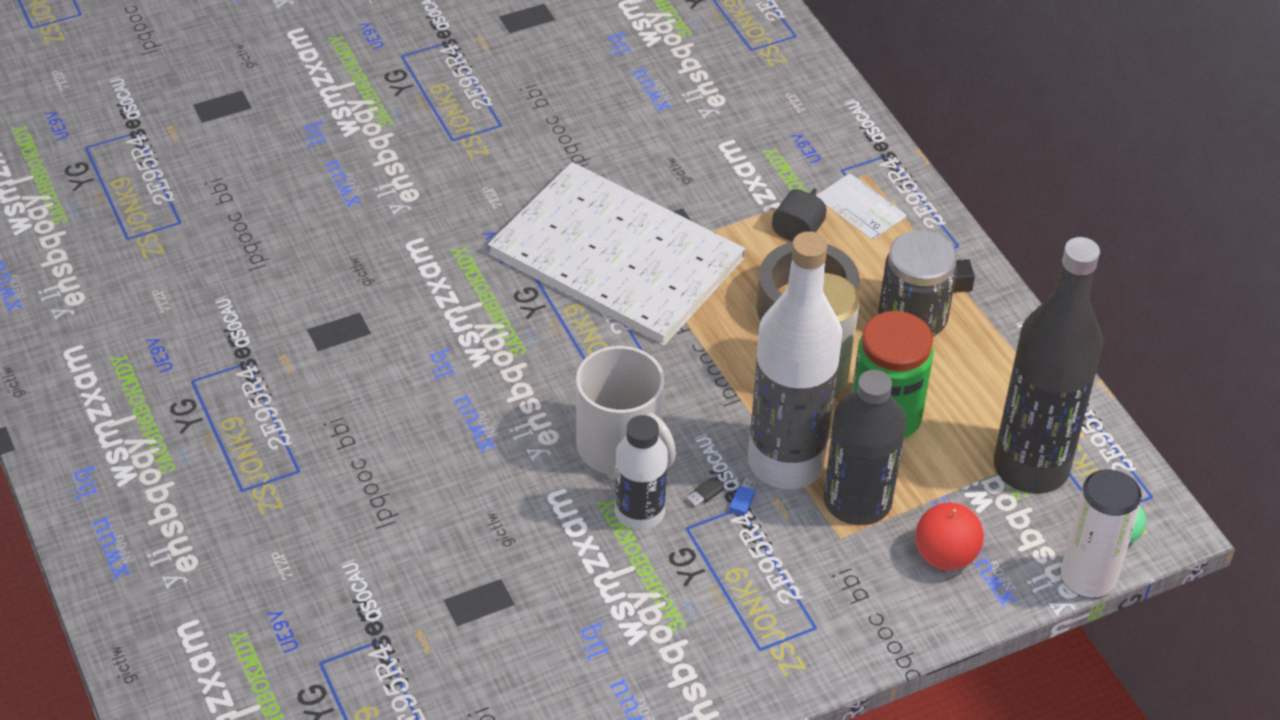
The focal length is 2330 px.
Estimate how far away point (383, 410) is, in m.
2.307
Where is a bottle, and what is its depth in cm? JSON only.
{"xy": [864, 452], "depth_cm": 214.1}
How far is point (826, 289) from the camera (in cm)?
226.0
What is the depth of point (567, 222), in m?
2.462
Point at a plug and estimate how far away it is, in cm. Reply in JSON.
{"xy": [799, 214], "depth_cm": 244.2}
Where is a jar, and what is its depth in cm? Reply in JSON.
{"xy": [899, 359], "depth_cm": 220.4}
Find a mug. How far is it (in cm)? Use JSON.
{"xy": [616, 390], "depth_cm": 228.6}
